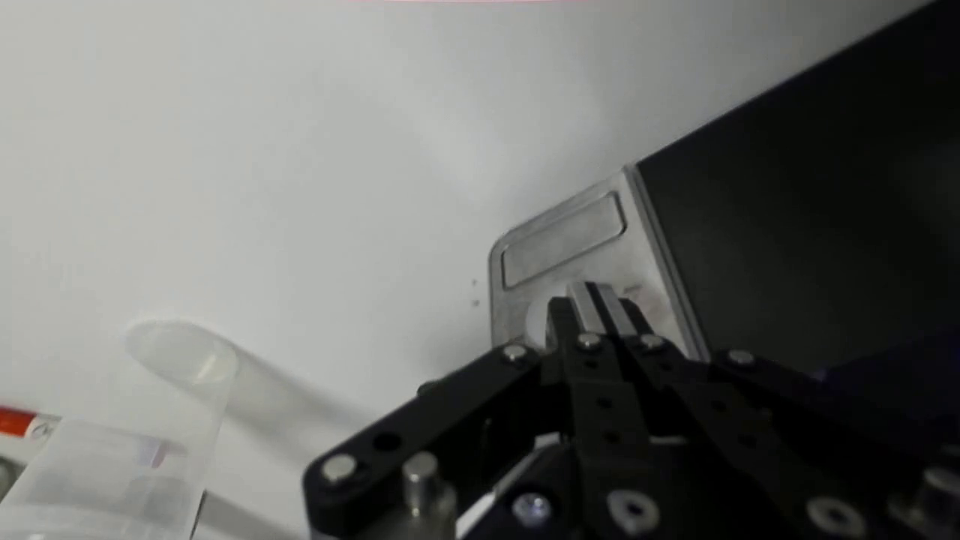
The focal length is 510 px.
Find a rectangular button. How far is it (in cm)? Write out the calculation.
Pixel: (564, 240)
Edge pixels: (501, 274), (622, 209)
Size in pixels = √((622 − 501)² + (274 − 209)²) = 137 px
Real size ≈ 6.1 cm
Depth = focal length × real size ÷ size in pixels = 510 × 6.1 ÷ 137 = 22.7 cm
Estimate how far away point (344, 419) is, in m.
0.421
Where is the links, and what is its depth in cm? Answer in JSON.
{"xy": [431, 409], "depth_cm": 10.3}
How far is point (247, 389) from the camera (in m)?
0.389
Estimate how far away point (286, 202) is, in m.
0.266
